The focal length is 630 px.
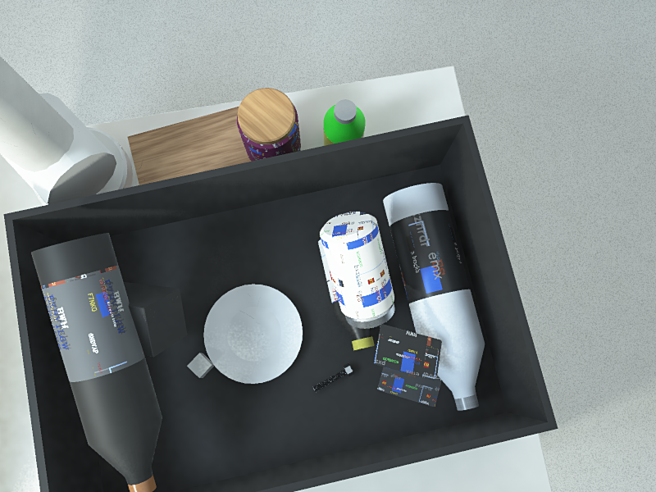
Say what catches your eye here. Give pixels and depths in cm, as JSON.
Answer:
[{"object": "bottle", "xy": [437, 284], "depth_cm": 85.0}, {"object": "plate", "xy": [252, 334], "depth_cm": 91.9}, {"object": "bolt", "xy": [334, 377], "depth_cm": 90.0}]

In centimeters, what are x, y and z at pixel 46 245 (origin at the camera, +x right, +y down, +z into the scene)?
(-38.9, -0.1, 87.0)

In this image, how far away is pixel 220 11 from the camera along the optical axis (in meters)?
1.744

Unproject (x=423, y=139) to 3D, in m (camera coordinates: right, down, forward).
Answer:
(0.127, -0.141, 0.838)

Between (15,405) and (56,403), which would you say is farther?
(15,405)

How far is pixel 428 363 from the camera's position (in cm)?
81.4

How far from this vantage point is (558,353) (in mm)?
1570

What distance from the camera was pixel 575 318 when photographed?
5.205ft

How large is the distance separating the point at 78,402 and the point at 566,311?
1.242 metres

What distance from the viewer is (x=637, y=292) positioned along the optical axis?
160.0 cm

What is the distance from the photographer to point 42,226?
834 millimetres

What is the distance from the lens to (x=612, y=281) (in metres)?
1.605

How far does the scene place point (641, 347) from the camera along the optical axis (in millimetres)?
1574

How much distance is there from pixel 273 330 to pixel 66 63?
3.895 ft

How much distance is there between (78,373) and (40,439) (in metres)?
0.100

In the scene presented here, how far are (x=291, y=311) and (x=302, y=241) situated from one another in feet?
0.355

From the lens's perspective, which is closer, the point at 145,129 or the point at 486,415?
the point at 486,415

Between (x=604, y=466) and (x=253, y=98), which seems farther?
(x=604, y=466)
